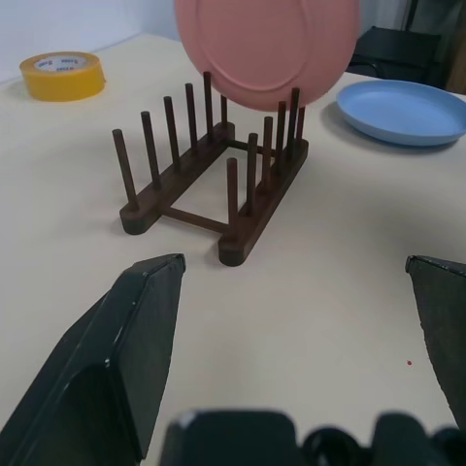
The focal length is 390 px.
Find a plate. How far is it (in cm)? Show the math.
Position in the image: (262, 49)
Opposite edges: (187, 55), (351, 55)
Span in the image = 351 - 187 = 164 px
Physical span ~ 15.1 cm
Depth = focal length * physical span / span in the image = 390 * 15.1 / 164 = 35.9 cm
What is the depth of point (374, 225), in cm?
35.3
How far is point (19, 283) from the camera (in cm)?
28.4
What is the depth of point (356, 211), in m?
0.368
